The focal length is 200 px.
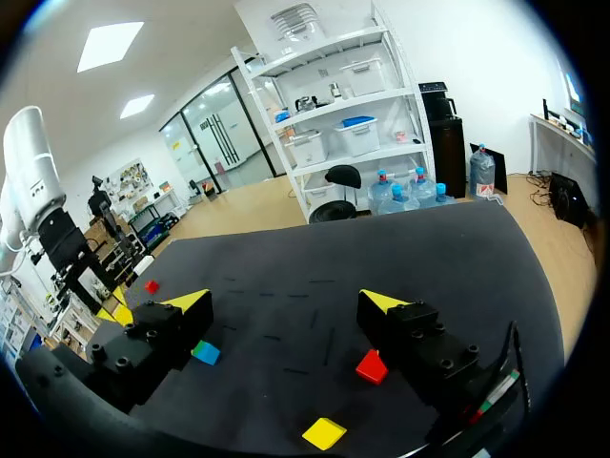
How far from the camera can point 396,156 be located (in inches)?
54.43

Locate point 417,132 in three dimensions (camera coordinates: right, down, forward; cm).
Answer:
(104.8, -74.8, 131.0)

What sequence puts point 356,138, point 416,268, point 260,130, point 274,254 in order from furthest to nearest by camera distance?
point 260,130 > point 356,138 > point 274,254 > point 416,268

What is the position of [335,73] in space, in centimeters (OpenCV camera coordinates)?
(37.6, -128.5, 137.1)

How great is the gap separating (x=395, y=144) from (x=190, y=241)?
146.1 centimetres

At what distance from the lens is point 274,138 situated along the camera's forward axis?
146.7 centimetres

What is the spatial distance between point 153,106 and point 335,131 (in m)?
3.699

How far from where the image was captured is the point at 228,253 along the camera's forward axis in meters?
0.535

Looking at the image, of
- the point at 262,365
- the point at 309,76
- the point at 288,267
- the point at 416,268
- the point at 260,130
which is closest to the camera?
the point at 262,365

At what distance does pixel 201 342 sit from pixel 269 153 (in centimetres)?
347.5

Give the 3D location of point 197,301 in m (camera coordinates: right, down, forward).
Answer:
(-0.048, 0.040, 0.089)

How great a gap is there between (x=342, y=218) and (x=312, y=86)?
1.245 meters

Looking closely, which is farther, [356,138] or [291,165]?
[291,165]

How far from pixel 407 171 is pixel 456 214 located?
4.030 ft

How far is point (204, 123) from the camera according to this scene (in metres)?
3.387

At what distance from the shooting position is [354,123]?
1.327m

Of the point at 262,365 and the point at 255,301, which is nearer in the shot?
the point at 262,365

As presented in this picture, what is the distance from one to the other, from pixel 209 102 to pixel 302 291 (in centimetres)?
396.8

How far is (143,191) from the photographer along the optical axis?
342.2cm

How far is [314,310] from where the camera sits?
28.9 centimetres

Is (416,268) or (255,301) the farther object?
(255,301)

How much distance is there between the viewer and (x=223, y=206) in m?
3.479

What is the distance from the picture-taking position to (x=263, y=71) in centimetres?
118.6
